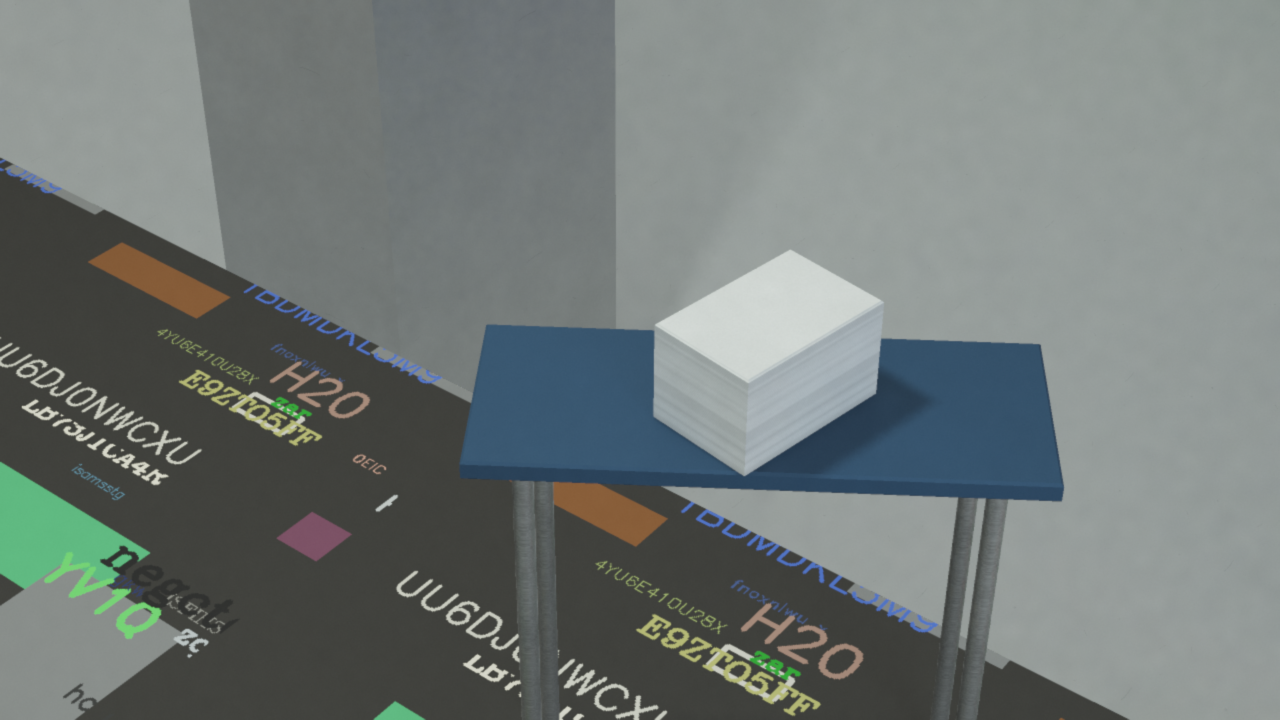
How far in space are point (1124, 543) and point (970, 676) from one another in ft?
4.140

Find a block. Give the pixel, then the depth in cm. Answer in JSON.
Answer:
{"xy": [766, 360], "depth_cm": 68.7}

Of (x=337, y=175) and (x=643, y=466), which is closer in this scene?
(x=643, y=466)

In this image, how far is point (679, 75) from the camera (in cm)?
269.0

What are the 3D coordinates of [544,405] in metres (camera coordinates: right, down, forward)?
(-0.033, 0.016, 0.734)

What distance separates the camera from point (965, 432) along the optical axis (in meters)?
0.723

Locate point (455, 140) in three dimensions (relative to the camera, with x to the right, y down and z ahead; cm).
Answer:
(-15.2, -18.1, 173.0)

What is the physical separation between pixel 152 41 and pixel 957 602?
2.139m

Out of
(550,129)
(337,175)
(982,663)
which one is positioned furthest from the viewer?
(550,129)

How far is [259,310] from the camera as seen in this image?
3.736 feet

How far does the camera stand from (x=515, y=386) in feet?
2.436

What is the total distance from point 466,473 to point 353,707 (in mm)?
232

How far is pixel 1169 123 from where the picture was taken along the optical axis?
2.599 meters

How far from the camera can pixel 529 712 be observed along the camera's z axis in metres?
0.786

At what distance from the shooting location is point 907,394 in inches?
29.12

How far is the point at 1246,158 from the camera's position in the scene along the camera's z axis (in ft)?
8.311

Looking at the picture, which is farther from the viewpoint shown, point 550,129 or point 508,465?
point 550,129

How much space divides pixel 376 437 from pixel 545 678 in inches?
8.95
